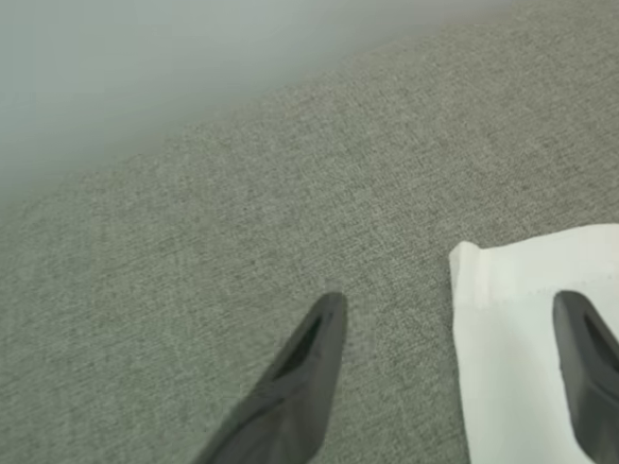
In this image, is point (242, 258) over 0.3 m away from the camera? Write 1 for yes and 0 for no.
0

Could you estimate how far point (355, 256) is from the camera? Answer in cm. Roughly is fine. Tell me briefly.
Relative to the camera, point (355, 256) sits at a depth of 14 cm.

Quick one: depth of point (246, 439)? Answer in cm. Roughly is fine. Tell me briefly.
The distance from the camera to point (246, 439) is 7 cm.

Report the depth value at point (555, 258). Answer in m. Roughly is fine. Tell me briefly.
The distance from the camera to point (555, 258) is 0.13 m.

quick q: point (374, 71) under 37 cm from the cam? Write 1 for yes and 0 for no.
1

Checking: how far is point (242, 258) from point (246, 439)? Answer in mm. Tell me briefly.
The real-world distance between point (242, 258) and point (246, 439) is approximately 82 mm.

